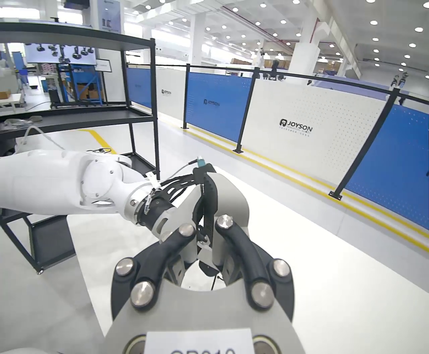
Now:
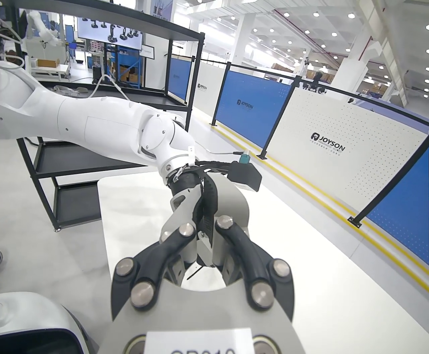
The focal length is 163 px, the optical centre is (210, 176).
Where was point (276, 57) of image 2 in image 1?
[233, 52]
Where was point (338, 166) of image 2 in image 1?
[309, 146]
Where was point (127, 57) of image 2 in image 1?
[83, 74]
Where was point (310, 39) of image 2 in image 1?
[262, 30]
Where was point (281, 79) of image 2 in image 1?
[242, 73]
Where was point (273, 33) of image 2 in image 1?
[226, 29]
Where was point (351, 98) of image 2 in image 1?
[309, 80]
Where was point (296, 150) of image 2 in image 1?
[269, 138]
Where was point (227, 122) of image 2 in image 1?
[198, 123]
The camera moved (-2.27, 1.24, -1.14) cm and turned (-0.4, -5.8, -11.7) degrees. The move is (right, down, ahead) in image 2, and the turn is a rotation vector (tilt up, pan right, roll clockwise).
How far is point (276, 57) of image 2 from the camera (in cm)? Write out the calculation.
Match in image 1: (233, 52)
Lens distortion: too large to triangulate
Depth ≈ 479.1 cm
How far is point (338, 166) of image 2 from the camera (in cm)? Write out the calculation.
Match in image 1: (309, 146)
Lens distortion: too large to triangulate
Depth ≈ 160.1 cm
